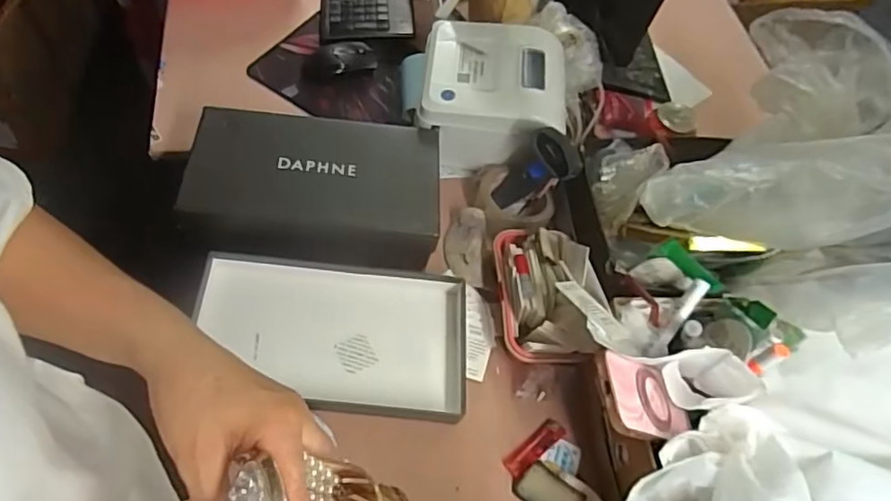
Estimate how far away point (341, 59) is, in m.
0.89
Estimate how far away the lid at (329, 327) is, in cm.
67.2
